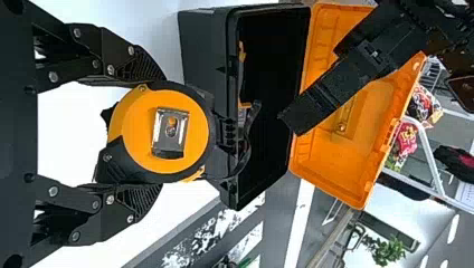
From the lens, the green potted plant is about 7.22 m away.
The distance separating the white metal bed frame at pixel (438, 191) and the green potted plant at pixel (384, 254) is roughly 8.06 m.
